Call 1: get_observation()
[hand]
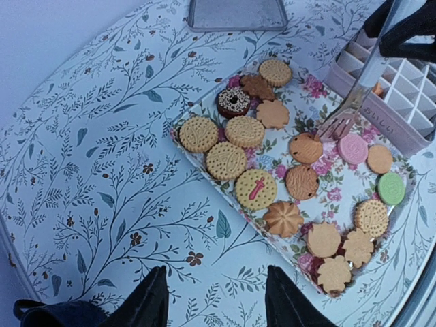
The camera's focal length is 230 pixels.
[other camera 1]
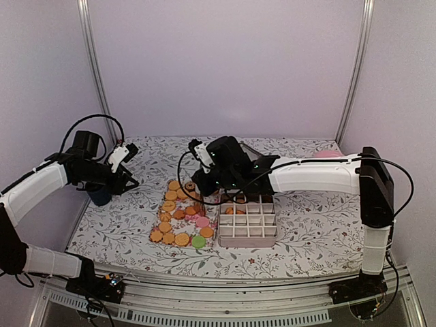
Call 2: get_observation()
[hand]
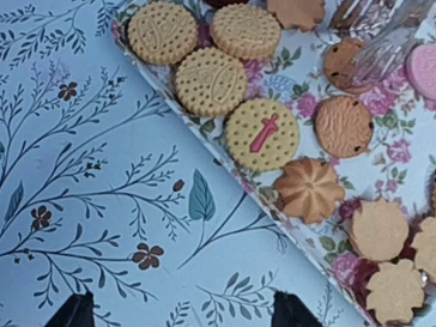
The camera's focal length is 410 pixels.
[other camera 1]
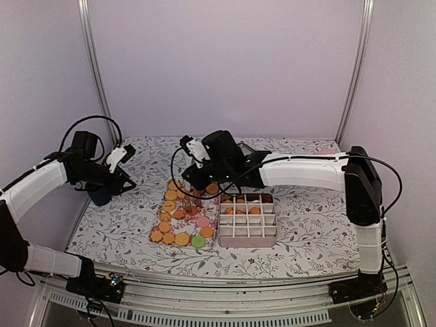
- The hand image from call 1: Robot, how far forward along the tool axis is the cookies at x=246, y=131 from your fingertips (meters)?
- roughly 0.200 m
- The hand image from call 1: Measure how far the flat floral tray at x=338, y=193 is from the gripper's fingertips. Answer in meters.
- roughly 0.221 m
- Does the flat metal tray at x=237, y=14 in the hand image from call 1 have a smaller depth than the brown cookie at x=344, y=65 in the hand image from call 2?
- no
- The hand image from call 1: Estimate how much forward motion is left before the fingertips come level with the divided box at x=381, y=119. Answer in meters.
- roughly 0.193 m
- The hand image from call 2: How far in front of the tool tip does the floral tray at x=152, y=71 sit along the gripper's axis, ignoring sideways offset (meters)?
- roughly 0.201 m
